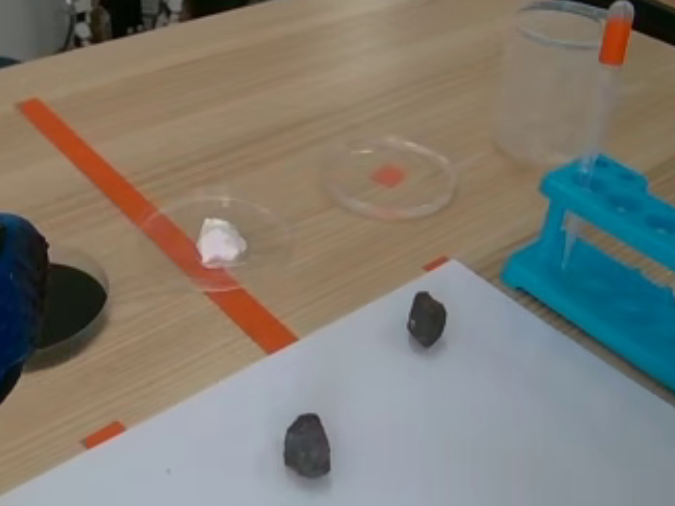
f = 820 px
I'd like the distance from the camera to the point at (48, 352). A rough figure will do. 16 in from the camera.
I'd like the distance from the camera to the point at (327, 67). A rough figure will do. 27 in from the camera.
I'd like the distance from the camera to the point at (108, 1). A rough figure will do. 82 in from the camera.
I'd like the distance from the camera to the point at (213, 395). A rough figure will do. 15 in from the camera.
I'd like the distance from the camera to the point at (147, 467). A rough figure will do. 14 in from the camera.
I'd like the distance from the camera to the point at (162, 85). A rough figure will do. 26 in from the camera.
